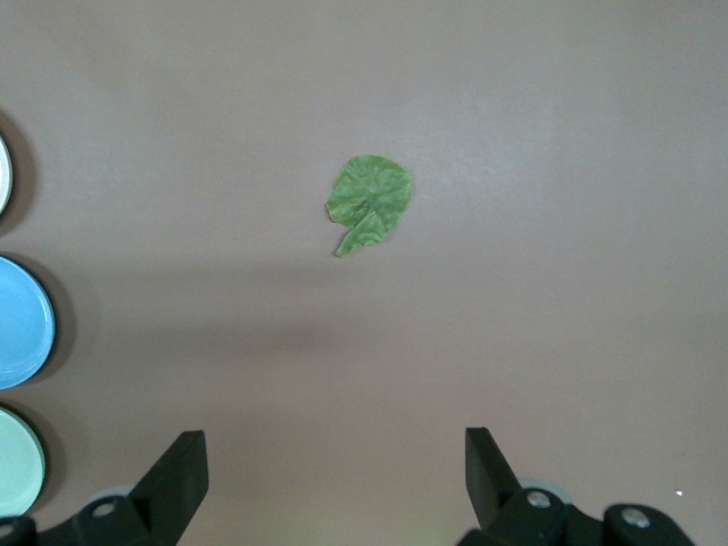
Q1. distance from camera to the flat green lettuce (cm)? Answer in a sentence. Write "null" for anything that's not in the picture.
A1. Along the camera's viewing axis, the flat green lettuce is 60.1 centimetres out.

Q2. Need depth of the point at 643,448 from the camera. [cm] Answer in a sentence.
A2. From where the picture was taken, the point at 643,448 is about 65.3 centimetres away.

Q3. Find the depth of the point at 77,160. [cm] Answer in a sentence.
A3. From the viewpoint of this photo, the point at 77,160 is 59.8 centimetres away.

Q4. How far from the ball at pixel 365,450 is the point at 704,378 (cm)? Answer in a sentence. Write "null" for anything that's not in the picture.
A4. null

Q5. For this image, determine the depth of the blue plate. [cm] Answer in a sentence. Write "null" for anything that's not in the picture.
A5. The blue plate has a depth from the camera of 62.7 centimetres.

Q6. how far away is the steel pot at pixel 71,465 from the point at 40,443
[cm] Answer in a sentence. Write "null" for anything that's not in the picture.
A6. null

